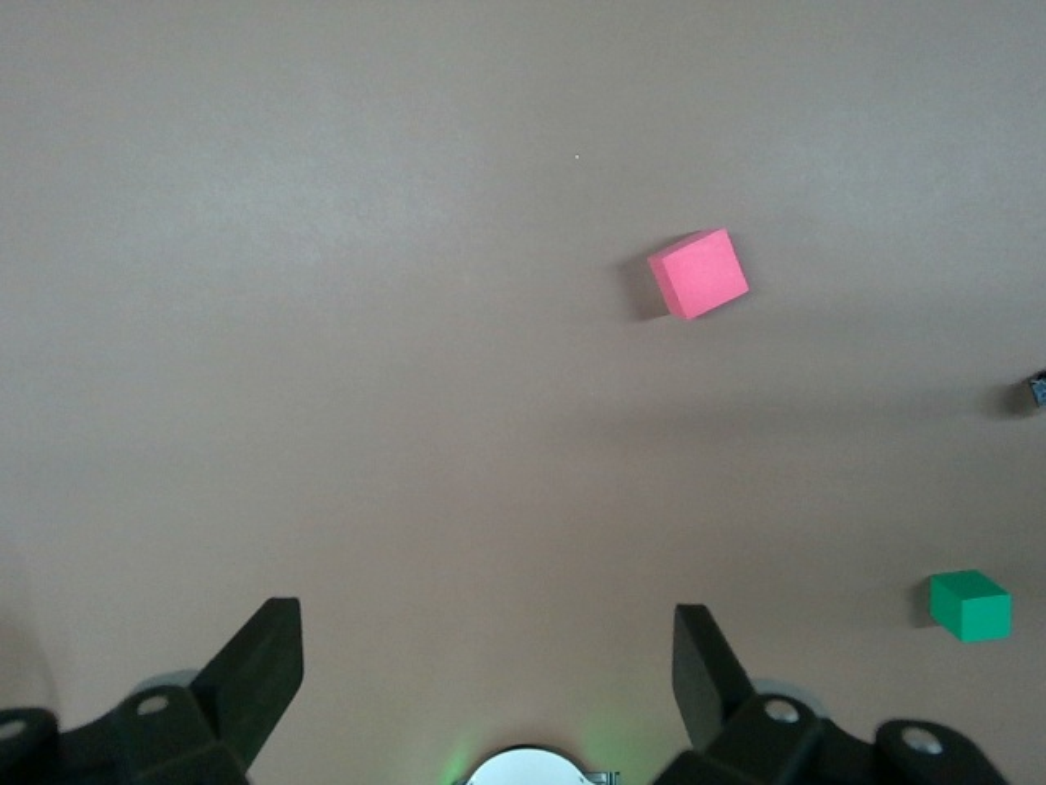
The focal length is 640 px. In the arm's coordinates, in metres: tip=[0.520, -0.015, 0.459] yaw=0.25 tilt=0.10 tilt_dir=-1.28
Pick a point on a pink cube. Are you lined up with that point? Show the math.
Pink cube: at (698, 273)
Spot straight below the gripper: (515, 374)
Offset right in the image ≈ 0.159 m
Offset up in the image ≈ 0.094 m
Image right, in the arm's axes = (cos(yaw), sin(yaw)) = (cos(0.25), sin(0.25)) = (0.969, 0.247)
Image up, in the arm's axes = (-sin(yaw), cos(yaw)) = (-0.247, 0.969)
Move = offset right × image right + offset up × image up = 0.159 × (0.969, 0.247) + 0.094 × (-0.247, 0.969) = (0.131, 0.130) m
New position = tip + move = (0.520, -0.015) + (0.131, 0.130) = (0.651, 0.115) m
Length of the move = √(0.131² + 0.130²) = 0.185 m
Lined up (within 0.02 m)? 0.185 ≥ 0.02, so no
